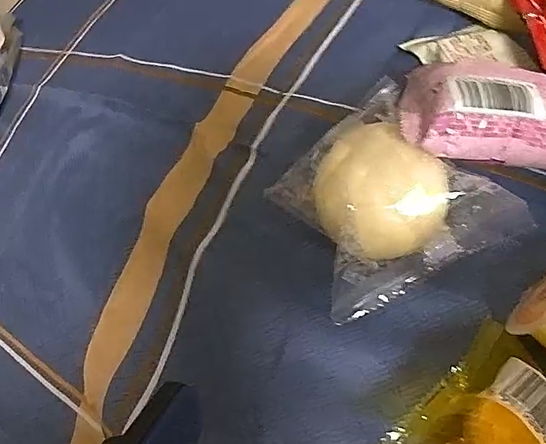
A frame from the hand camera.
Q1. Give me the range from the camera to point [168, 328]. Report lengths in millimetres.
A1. 225 millimetres.

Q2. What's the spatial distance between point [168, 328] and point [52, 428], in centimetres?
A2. 9.4 centimetres.

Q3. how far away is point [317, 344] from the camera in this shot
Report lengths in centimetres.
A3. 19.9 centimetres.

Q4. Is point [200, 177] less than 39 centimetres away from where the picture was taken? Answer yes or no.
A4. Yes.

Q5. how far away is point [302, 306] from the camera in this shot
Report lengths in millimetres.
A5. 209 millimetres.

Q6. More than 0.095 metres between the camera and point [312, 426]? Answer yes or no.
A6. Yes.

